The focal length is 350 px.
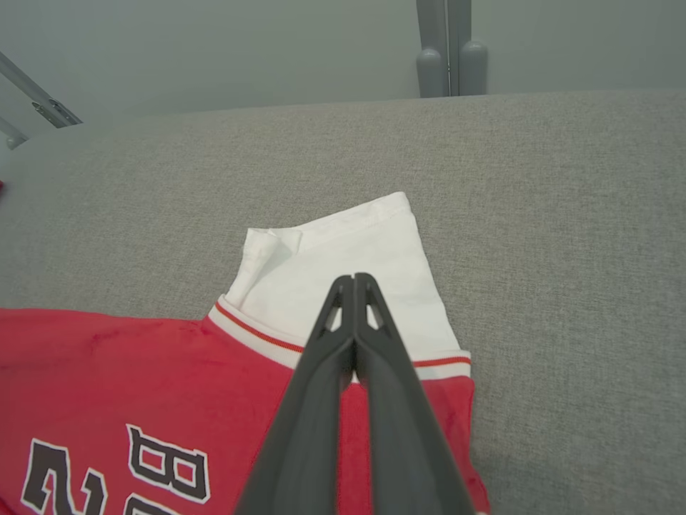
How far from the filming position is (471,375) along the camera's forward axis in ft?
0.61

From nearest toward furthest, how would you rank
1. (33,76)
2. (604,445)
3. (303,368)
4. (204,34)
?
(303,368) < (604,445) < (204,34) < (33,76)

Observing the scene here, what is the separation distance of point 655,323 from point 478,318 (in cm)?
8.6

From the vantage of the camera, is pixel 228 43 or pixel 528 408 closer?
pixel 528 408

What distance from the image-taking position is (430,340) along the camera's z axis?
0.632 ft

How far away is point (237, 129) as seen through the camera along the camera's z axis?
0.37 meters

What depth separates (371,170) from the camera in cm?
27.8

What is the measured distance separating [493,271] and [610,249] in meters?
0.07

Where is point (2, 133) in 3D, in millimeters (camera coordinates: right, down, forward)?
(-847, -309, 839)

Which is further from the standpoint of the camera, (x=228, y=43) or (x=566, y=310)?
(x=228, y=43)

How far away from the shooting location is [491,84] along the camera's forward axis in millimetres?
568

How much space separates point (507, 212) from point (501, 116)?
4.00 inches

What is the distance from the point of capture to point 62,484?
225 millimetres

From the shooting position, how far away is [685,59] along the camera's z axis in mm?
445

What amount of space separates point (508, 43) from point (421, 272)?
1.542ft

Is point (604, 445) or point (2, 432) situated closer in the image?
point (604, 445)

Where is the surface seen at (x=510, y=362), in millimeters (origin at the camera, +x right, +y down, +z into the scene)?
(88, 55, 184)

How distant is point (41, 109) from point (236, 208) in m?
1.02

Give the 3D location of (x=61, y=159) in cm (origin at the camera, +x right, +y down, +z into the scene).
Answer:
(-36.8, -12.9, 45.0)

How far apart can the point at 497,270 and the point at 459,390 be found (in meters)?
0.08

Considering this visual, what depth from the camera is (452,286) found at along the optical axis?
0.692 feet

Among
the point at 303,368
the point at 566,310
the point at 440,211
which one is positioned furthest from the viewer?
the point at 440,211

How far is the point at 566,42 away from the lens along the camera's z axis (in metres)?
0.48
